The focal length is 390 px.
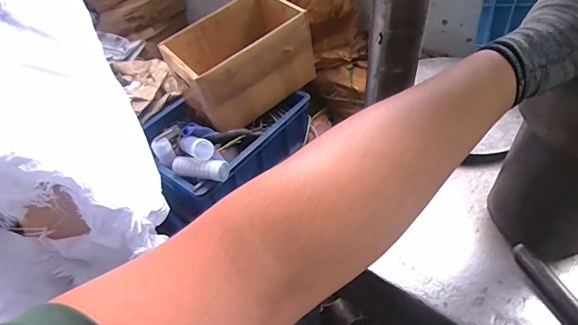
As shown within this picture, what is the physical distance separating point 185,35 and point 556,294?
34.78 inches

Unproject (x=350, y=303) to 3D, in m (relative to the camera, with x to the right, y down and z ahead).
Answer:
(0.130, 0.299, 0.841)

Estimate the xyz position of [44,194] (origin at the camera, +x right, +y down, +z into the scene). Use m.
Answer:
(-0.385, 0.050, 0.618)

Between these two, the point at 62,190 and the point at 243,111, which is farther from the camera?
the point at 243,111

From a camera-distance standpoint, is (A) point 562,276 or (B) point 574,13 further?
(A) point 562,276

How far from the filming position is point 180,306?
19.3cm

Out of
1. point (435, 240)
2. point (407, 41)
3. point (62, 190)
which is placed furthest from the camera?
point (62, 190)

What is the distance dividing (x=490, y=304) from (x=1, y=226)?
0.780 metres

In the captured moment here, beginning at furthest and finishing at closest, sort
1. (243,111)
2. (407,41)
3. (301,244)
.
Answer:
(243,111)
(407,41)
(301,244)

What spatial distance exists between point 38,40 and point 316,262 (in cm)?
95.5

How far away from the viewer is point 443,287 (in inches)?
19.11

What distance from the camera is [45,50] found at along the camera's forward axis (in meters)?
0.919

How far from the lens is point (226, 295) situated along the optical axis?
0.661ft

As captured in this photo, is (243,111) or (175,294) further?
(243,111)

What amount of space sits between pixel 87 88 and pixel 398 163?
3.368 feet

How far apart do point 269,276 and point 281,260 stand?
0.035 feet

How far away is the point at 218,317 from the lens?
0.199 m

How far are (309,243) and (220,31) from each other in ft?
3.001

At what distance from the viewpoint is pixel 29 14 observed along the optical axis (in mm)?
852

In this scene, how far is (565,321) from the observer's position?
1.460 feet

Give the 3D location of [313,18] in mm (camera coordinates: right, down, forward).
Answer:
(69, -399, 1063)

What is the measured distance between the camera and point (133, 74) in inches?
44.54

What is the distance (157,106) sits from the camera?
1043 millimetres
